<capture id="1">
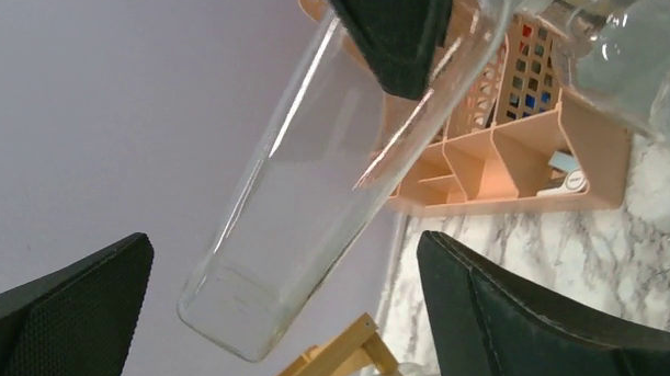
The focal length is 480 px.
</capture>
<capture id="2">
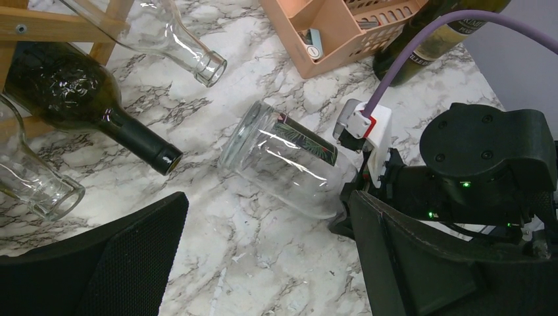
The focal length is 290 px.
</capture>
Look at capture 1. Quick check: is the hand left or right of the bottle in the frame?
left
